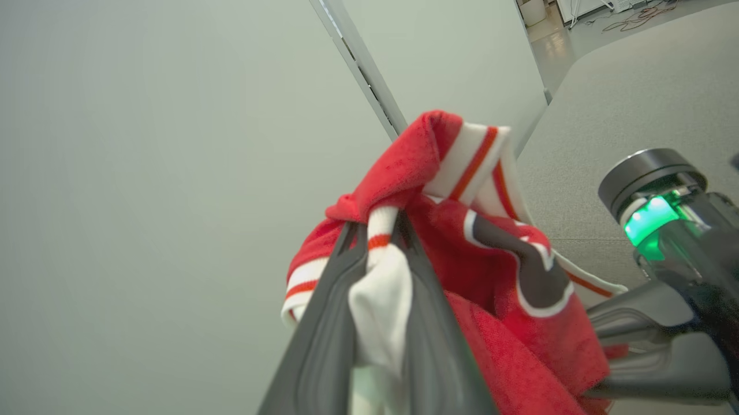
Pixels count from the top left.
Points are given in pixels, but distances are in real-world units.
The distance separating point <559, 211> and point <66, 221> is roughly 76 centimeters.
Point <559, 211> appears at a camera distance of 48 centimeters.
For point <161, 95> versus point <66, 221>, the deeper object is point <161, 95>.
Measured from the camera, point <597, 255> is 41 centimeters away.
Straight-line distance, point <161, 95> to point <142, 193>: 16 centimeters.
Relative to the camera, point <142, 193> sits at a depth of 42 centimeters.
